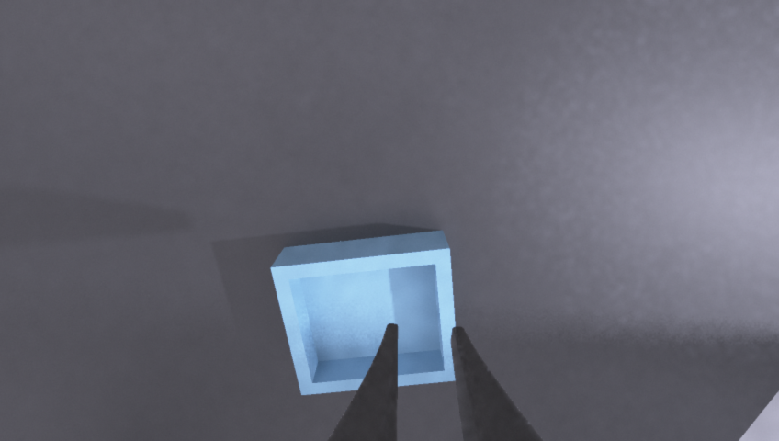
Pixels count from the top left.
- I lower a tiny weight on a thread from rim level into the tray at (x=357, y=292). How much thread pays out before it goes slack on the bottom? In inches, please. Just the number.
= 0.6
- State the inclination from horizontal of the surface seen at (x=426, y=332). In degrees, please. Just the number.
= 0
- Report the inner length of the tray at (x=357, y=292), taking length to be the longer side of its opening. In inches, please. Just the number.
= 2.4
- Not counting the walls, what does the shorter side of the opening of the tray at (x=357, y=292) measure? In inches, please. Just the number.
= 2.1
